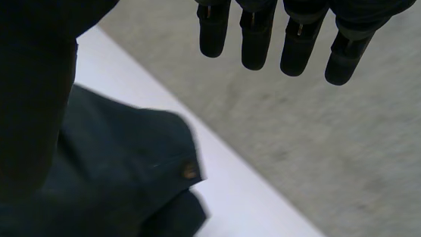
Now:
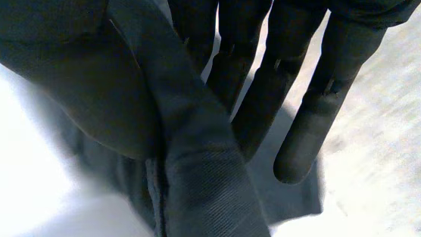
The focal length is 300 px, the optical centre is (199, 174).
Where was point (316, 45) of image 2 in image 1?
[245, 78]
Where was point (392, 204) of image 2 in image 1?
[334, 193]
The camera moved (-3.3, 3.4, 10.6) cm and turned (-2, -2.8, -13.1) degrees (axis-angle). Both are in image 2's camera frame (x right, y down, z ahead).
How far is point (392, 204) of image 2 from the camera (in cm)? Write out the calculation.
In image 1: (334, 193)
Lens distortion: small
With the camera's turn undone = (334, 193) rotated by (2, 2.8, 13.1) degrees = (345, 215)
Parallax in x = 345 − 392 = -47 px
Pixels from centre = 345 − 199 = 146 px
Depth = (focal length × move right − pixels from centre × move ahead) / parallax = (300 × (-3.3) − 146 × 10.6) / (-47) = (-990 − 1547.6) / (-47) = -2537.6 / (-47) = 54.0 cm
